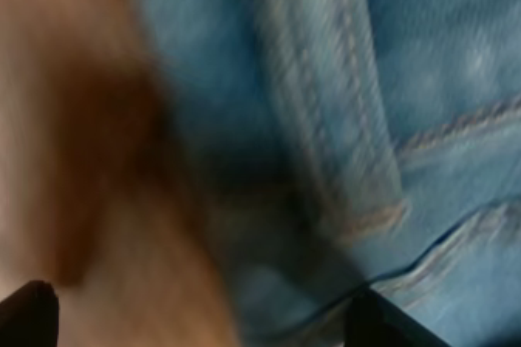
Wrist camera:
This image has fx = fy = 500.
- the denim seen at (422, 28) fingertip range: 6.3cm.
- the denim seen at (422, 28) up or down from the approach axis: Up.
